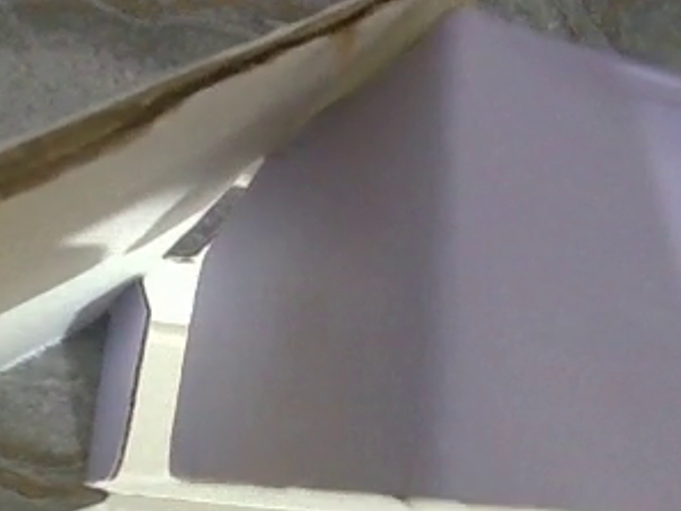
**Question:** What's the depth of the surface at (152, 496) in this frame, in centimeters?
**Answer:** 18.8 centimeters.

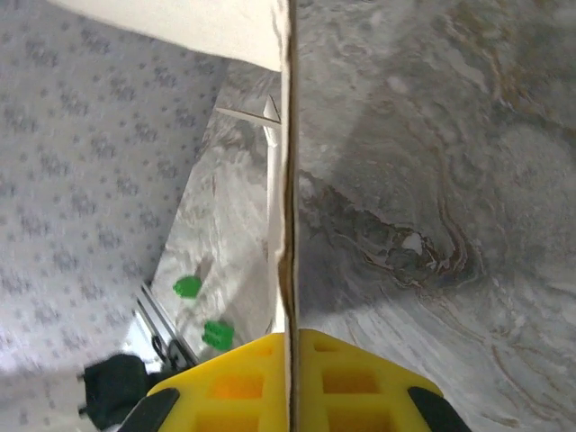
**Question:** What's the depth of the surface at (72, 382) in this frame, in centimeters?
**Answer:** 45.0 centimeters.

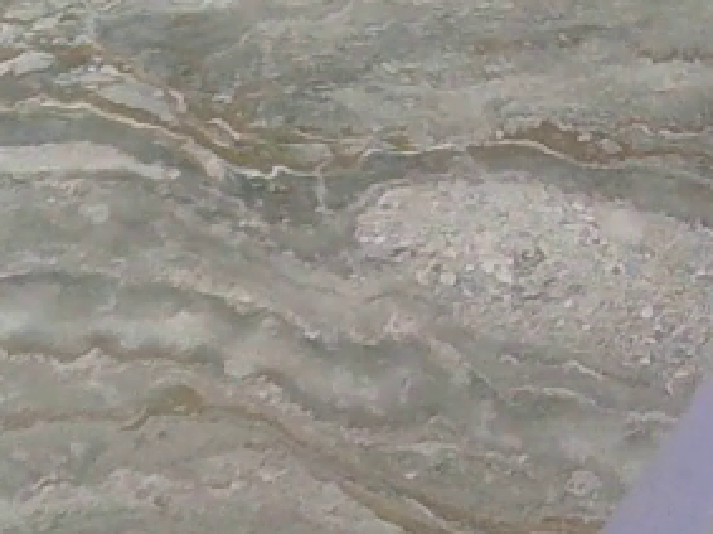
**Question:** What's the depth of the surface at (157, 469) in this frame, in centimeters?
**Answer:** 19.1 centimeters.

